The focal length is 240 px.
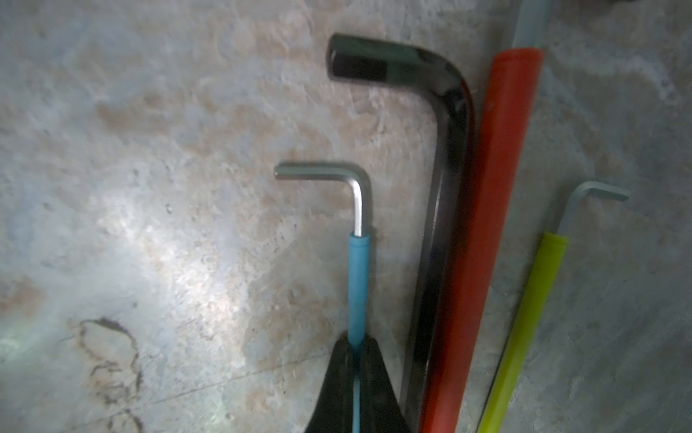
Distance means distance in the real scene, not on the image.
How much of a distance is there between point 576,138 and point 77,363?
0.19 metres

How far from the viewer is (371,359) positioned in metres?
0.08

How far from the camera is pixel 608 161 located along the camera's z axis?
9.9 centimetres

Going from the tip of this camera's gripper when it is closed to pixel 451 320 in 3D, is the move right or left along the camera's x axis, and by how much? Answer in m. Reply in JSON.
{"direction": "right", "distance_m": 0.038}

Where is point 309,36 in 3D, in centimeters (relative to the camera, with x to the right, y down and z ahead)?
(-1.1, -4.6, 6.8)

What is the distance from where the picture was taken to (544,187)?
0.10 meters

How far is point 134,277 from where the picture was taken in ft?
0.24

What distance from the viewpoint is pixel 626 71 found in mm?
90

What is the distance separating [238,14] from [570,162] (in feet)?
0.41

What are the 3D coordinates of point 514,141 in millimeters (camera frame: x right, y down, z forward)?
(52, -21, 77)

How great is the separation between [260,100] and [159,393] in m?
0.10

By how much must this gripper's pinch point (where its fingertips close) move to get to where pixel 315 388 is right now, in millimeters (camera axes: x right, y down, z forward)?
(-15, 15, 3)

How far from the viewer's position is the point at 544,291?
10.1 cm

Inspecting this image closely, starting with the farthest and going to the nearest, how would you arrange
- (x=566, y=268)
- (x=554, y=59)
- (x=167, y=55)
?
(x=566, y=268), (x=554, y=59), (x=167, y=55)

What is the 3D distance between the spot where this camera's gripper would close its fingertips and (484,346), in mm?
63

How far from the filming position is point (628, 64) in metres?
0.09

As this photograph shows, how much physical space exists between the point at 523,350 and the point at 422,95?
4.37 inches

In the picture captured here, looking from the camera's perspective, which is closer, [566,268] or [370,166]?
[370,166]

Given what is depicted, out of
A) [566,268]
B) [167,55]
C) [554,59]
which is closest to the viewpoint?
[167,55]

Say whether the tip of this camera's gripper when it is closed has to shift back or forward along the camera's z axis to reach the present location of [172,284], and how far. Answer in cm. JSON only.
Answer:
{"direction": "back", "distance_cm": 1.8}

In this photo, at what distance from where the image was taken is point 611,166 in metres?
0.10

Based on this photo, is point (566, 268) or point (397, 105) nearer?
point (397, 105)

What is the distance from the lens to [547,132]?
90 mm

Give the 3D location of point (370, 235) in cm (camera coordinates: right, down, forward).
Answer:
(0.7, 0.7, 8.6)

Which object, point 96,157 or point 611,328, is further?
point 611,328

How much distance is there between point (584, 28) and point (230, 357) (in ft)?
0.54
